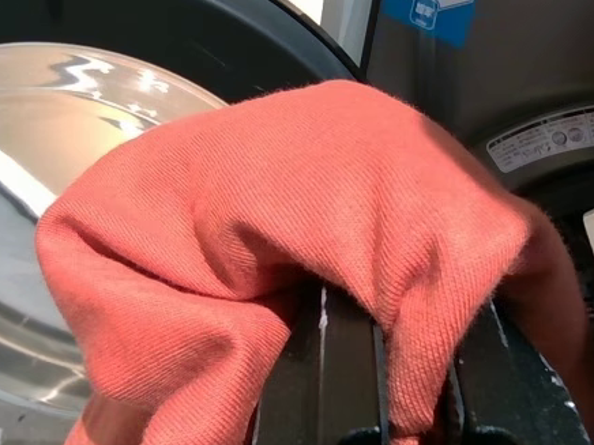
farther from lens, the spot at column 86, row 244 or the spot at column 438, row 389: the spot at column 86, row 244
